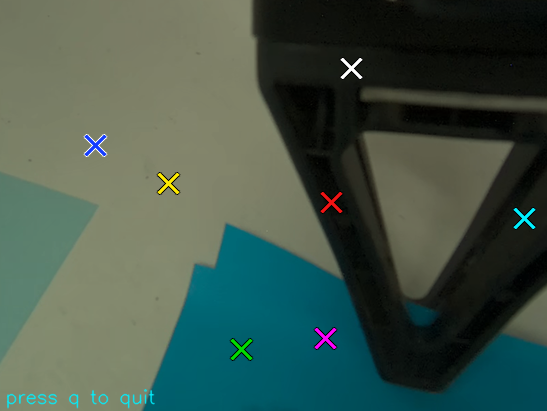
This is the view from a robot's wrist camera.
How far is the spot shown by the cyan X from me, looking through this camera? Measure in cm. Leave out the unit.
8.7
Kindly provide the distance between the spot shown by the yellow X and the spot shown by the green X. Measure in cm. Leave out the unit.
5.4
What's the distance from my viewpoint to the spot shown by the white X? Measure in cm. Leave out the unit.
6.3
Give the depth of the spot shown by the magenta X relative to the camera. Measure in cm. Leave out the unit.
12.0
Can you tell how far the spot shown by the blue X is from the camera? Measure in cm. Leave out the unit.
14.5
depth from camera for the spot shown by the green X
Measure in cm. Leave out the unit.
11.5
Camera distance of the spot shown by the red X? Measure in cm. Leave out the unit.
8.4
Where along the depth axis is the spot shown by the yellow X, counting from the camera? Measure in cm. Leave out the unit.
14.1
